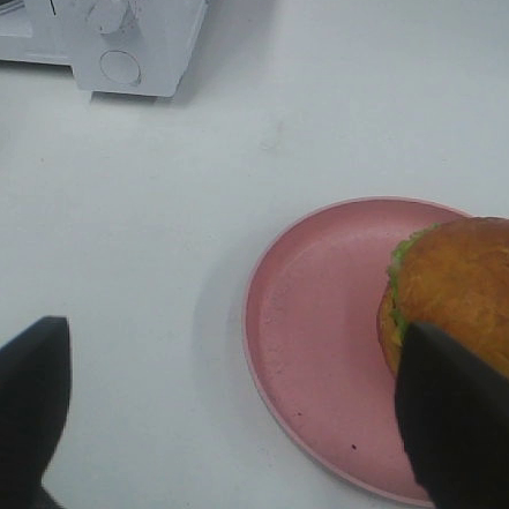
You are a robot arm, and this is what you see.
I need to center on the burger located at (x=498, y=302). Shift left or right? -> right
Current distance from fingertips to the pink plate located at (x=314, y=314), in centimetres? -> 27.4 cm
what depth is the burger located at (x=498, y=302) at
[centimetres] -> 26.2 cm
